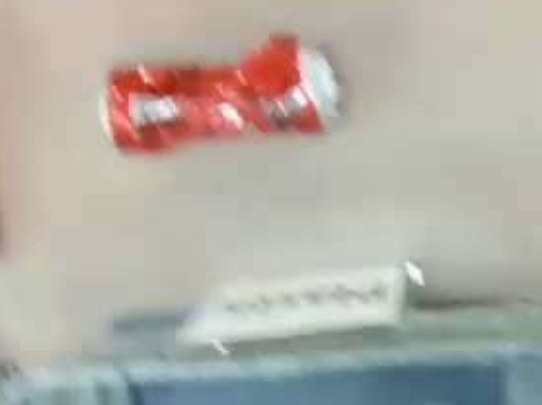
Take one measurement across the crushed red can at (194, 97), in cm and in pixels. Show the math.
Real span ≈ 12.8 cm
Endpoints: (101, 109), (335, 80)
Span in the image = √((335 - 101)² + (109 - 80)²) = 236 px
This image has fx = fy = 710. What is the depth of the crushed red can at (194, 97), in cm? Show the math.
Distance = focal length × real span / span in the image = 710 × 12.8 / 236 = 38.5 cm
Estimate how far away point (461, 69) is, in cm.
36.4
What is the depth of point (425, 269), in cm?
37.9
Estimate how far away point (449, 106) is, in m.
0.368
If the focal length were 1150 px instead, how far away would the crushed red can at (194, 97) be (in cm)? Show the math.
Distance = focal length × real span / span in the image = 1150 × 12.8 / 236 = 62.4 cm
